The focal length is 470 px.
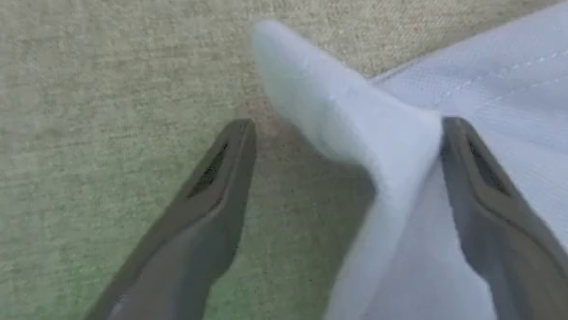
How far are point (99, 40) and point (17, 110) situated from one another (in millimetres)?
20

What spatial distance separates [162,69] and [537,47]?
8.9 centimetres

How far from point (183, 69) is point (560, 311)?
0.256 ft

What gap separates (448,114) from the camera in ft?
0.37

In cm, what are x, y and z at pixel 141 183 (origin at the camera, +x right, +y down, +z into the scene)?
(-2.8, 0.4, 9.6)

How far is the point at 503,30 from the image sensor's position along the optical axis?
0.355ft

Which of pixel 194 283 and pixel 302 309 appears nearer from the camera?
pixel 194 283

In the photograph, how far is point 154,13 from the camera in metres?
0.10

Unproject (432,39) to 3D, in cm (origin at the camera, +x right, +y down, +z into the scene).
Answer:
(3.6, -2.9, 10.7)

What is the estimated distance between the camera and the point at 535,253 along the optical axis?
2.71 inches

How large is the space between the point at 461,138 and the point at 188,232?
57 millimetres

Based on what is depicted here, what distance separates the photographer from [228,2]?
9.9 cm

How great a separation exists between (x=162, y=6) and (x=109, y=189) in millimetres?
38

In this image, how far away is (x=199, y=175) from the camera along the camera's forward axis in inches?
3.57

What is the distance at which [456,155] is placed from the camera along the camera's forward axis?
3.64 inches

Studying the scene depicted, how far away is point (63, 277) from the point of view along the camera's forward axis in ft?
0.31

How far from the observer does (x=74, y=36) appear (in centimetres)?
9.4

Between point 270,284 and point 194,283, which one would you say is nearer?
point 194,283

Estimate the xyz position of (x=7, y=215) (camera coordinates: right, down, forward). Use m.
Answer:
(-0.051, 0.010, 0.093)
